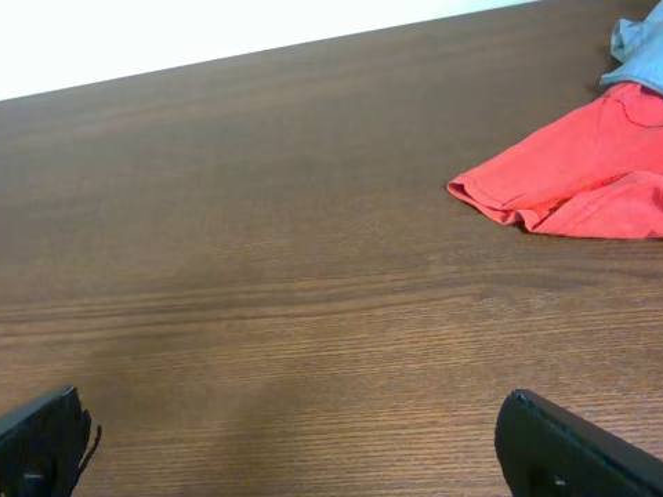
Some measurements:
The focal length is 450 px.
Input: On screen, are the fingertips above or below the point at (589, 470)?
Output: The fingertips appear above the point at (589, 470) in the picture.
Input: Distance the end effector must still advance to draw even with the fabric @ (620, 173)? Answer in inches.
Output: 9.0 in.
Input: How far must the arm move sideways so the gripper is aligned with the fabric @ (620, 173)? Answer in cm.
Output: 22.5 cm to the right or so.
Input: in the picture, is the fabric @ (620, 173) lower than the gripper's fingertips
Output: No.
